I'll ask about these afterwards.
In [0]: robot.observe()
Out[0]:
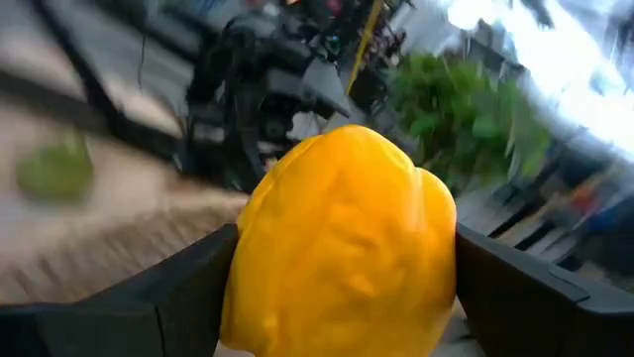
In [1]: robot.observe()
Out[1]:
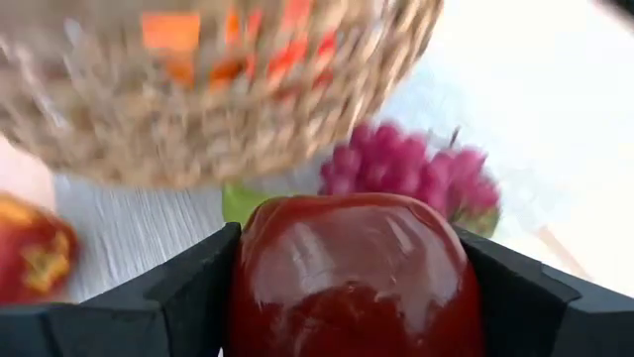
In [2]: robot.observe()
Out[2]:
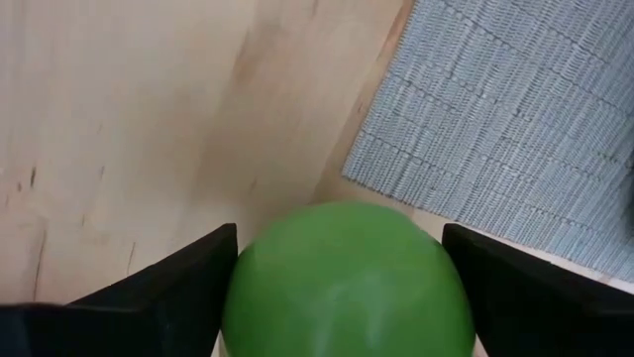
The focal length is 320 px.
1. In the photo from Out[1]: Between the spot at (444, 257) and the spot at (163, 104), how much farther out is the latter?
Roughly 1.6 inches
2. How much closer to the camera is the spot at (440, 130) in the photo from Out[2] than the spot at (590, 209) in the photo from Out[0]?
98.0 inches
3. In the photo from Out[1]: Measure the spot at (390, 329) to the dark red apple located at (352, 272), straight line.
Roughly 0.5 inches
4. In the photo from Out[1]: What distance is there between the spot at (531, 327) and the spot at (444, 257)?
Roughly 0.9 inches
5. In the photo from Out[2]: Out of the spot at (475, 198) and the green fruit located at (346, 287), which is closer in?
The green fruit located at (346, 287)
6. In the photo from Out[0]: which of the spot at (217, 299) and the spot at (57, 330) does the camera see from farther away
The spot at (217, 299)
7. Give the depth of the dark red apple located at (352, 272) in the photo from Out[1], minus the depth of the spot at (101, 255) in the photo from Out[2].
-2.1 inches
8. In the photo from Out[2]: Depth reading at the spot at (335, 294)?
Roughly 2.8 inches
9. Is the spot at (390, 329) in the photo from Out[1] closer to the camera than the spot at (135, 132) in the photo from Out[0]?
Yes
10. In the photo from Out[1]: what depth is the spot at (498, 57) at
Roughly 12.5 inches
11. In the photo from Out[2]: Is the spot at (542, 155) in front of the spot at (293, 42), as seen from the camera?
No
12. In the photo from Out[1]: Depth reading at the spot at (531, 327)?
Roughly 2.6 inches
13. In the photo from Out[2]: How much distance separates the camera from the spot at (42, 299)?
Roughly 4.8 inches
